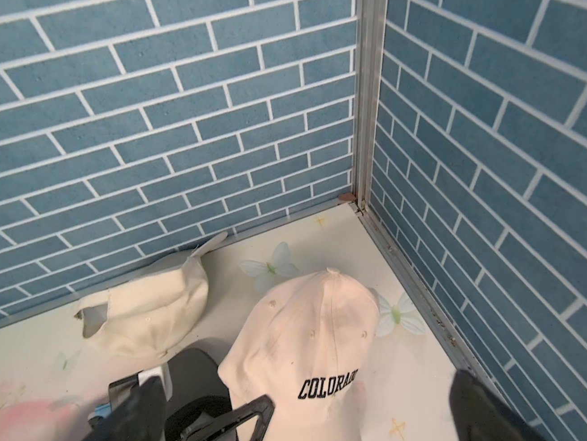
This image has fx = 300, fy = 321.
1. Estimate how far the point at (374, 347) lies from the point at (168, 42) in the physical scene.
0.528 m.
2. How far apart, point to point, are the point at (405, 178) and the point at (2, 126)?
0.622 m.
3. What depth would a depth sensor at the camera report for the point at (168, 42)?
0.412 m.
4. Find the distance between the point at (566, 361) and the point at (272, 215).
0.532 m.
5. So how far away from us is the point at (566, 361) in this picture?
0.339 m.
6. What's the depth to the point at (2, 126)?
0.416 m.
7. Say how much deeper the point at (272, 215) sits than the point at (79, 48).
0.312 m.
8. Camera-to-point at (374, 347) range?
0.500 m.
